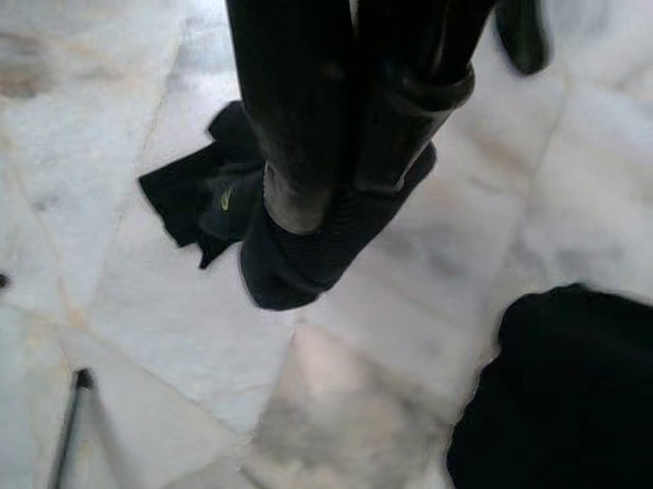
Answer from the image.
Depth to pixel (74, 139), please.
Maybe 24.3 inches.
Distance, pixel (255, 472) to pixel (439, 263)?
Somewhere around 18.1 inches.
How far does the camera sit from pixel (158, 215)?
It's 24.9 inches away.
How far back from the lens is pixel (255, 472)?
26.5 inches, roughly.
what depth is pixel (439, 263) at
Somewhere near 25.8 inches.
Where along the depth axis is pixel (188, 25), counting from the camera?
That's 23.9 inches.
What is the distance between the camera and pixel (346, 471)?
26.8 inches or so.
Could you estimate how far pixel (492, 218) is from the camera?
The depth is 25.7 inches.
